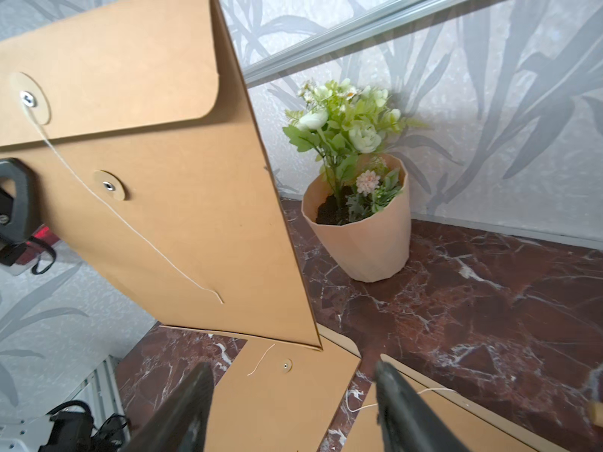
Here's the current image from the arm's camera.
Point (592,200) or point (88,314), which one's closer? Point (592,200) is the nearer one.
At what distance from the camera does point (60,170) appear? 17.6 cm, roughly.
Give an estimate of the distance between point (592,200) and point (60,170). That's roughly 67.1 cm.
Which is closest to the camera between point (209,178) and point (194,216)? Point (209,178) is nearer the lens.
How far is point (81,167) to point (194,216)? Around 8.1 cm.
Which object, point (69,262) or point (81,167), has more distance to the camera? My answer is point (69,262).
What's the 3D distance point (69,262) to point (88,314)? Roughly 14.9 cm in a straight line.
